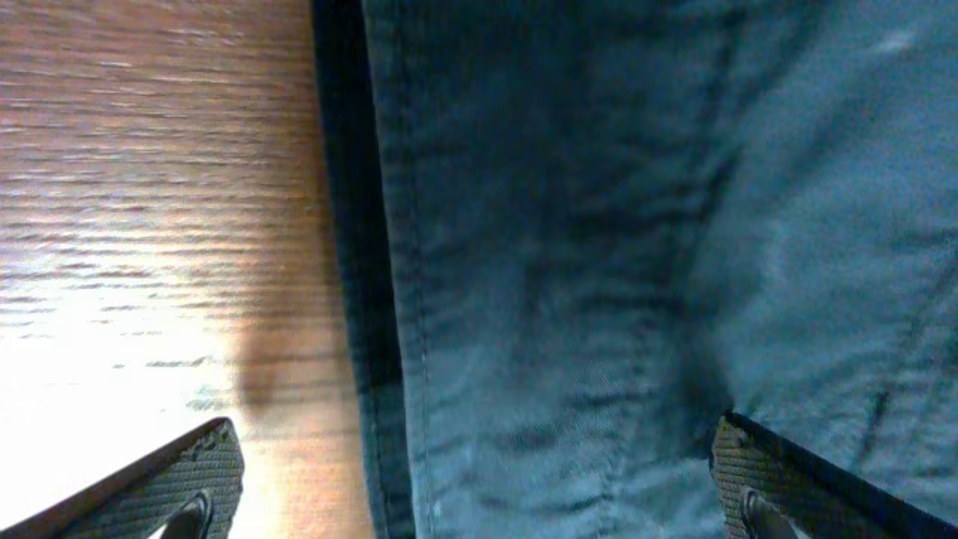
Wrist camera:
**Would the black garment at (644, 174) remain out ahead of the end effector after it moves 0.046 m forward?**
nope

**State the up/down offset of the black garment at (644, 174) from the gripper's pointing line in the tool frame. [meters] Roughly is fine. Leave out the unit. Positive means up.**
+0.05

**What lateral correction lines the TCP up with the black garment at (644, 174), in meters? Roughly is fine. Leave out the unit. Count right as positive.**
+0.03

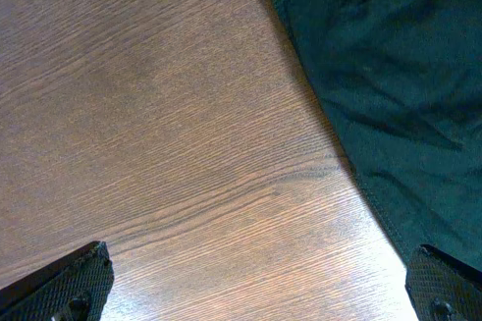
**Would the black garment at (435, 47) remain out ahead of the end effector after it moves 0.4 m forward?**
nope

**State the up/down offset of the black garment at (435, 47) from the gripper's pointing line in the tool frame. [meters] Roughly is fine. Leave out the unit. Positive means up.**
+0.04

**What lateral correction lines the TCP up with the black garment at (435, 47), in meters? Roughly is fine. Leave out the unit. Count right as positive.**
+0.14

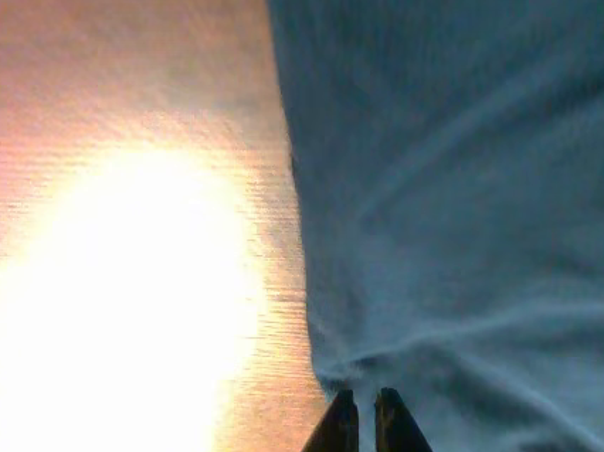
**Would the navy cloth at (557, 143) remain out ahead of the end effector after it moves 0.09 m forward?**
nope

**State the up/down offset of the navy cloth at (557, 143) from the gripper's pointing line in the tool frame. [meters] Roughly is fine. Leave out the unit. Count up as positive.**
+0.05

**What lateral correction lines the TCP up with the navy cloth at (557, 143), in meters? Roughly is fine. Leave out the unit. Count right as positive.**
+0.04

